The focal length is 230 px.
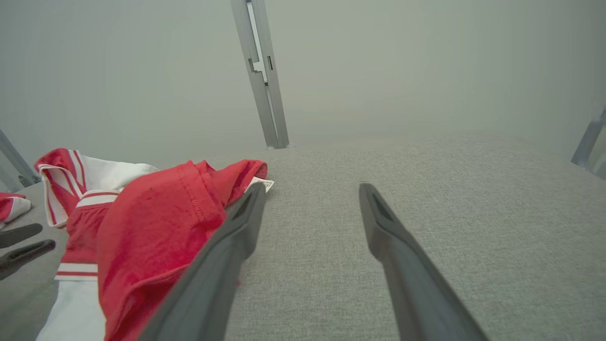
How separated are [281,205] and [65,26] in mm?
828

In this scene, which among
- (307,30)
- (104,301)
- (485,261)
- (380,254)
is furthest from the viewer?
(307,30)

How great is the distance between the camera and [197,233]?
202 millimetres

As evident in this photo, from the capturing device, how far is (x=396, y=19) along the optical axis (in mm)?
566

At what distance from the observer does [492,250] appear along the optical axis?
0.201 m

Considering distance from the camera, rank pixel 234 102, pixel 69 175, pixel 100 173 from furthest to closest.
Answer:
pixel 234 102
pixel 100 173
pixel 69 175

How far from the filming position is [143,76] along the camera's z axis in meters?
0.666

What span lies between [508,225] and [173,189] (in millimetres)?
320

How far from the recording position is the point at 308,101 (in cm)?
67.9

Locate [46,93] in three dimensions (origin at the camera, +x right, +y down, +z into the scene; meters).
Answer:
(-0.815, -0.241, 0.700)

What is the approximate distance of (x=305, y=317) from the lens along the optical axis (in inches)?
6.93

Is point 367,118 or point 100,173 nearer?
point 100,173

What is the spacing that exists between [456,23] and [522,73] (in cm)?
24.4

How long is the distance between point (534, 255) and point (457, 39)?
593 millimetres

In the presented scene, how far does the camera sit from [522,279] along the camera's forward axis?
177 mm

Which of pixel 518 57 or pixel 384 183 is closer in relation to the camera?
pixel 384 183

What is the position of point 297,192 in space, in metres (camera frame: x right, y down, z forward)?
(-0.008, 0.029, 0.304)

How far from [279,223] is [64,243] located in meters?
0.273

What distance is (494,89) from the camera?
637 mm

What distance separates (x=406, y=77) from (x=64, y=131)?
1.115m

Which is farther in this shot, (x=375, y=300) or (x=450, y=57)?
(x=450, y=57)

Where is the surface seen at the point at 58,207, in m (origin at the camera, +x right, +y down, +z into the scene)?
(-0.286, 0.044, 0.262)

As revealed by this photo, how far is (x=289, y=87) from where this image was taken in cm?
66.2
